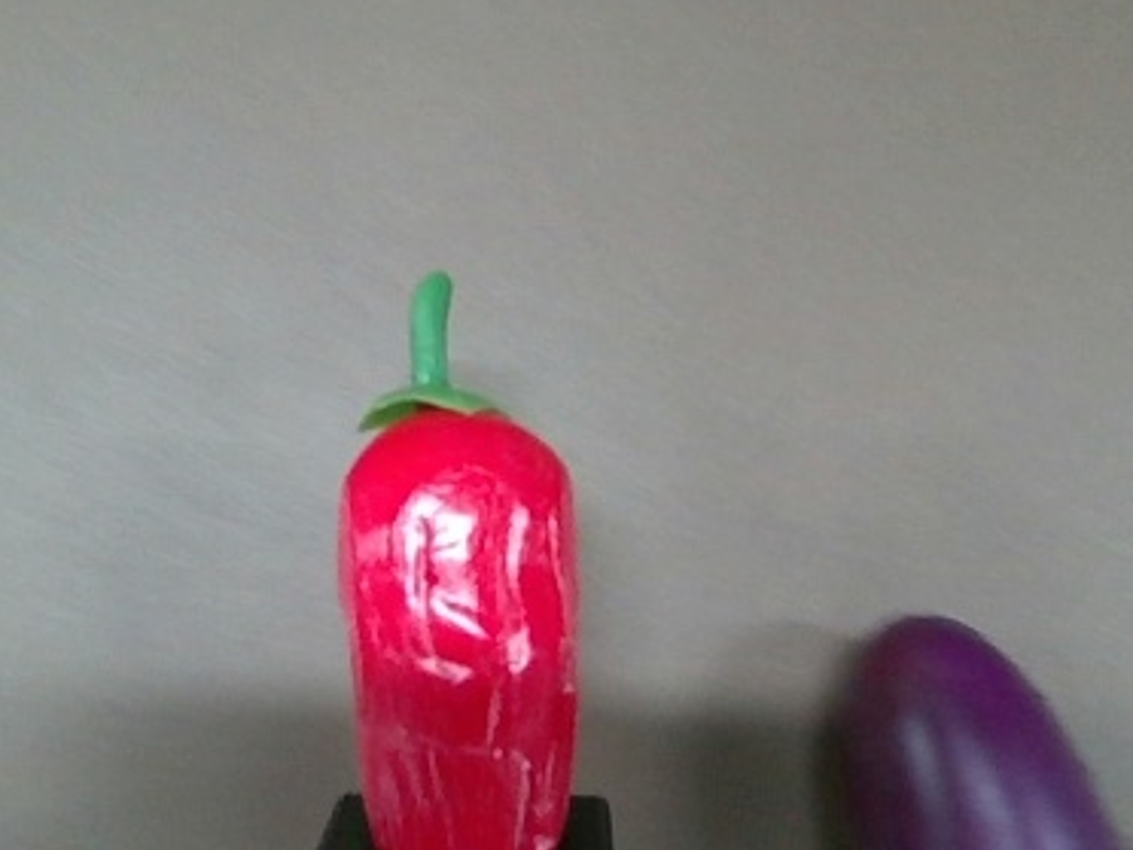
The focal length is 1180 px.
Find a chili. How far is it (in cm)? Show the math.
Position in the image: (458, 665)
Edge pixels: (357, 708), (576, 704)
Size in the image = √((576 − 357)² + (708 − 704)²) = 219 px
Physical size ≈ 2.5 cm
Distance = focal length × physical size ÷ size in the image = 1180 × 2.5 ÷ 219 = 13.5 cm
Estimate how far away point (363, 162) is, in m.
0.202
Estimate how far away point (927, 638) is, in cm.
17.7
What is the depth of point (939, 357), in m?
0.208
